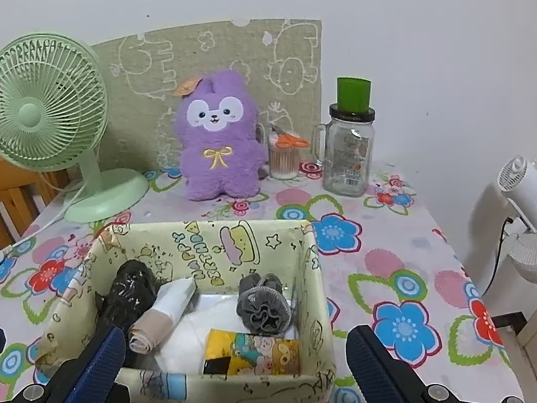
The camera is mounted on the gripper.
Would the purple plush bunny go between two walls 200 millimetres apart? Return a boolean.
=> True
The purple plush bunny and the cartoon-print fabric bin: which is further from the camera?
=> purple plush bunny
